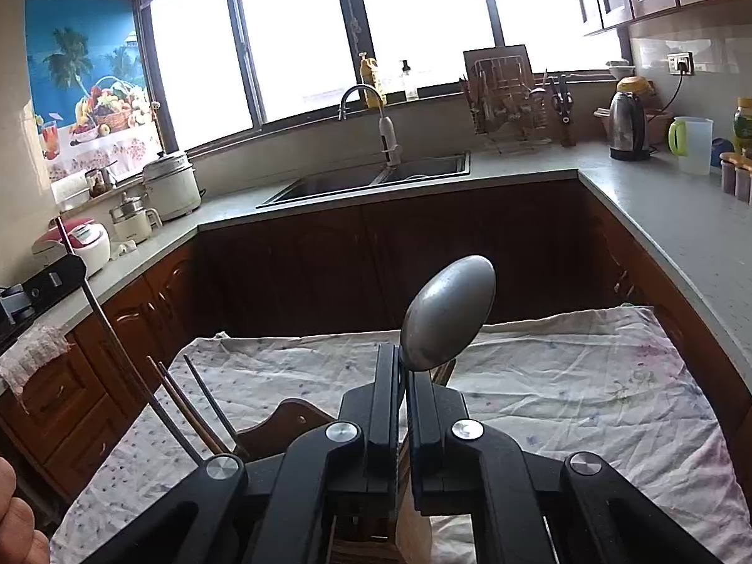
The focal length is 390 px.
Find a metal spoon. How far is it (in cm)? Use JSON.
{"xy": [449, 310], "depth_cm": 10.2}
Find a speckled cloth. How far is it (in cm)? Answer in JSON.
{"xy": [602, 380], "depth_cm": 40.6}
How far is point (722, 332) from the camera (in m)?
0.35
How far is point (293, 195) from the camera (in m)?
1.57
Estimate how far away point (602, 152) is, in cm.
120.8
